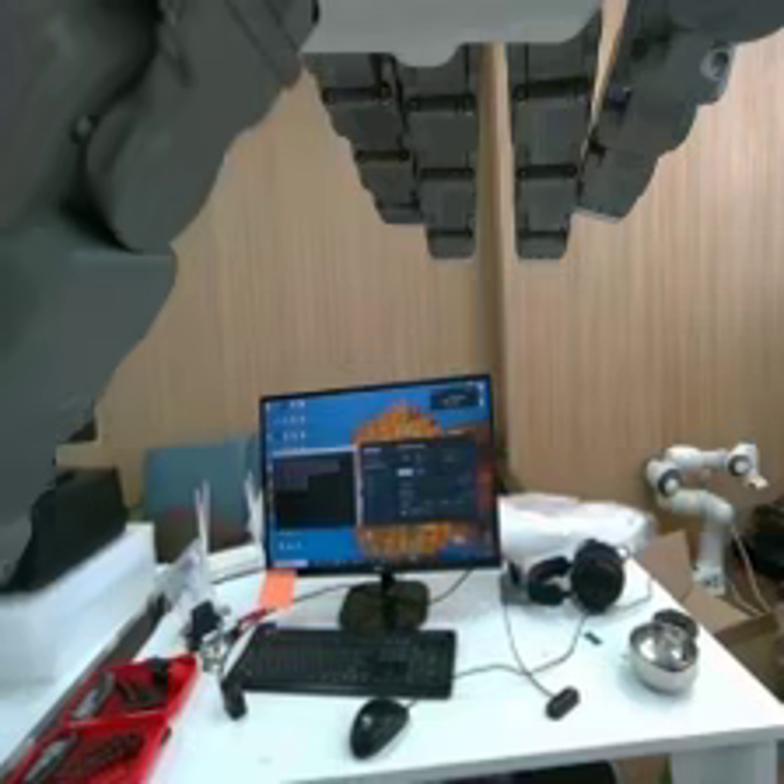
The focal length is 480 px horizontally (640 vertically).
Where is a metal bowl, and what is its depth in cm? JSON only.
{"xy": [666, 649], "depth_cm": 82.1}
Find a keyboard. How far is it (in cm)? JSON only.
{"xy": [344, 663], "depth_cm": 93.1}
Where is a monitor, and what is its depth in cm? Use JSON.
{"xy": [376, 474], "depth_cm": 109.5}
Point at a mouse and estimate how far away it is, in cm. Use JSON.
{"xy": [379, 726], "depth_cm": 76.1}
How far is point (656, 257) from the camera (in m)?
2.576
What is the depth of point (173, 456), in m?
2.614
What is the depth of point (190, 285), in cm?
271.9
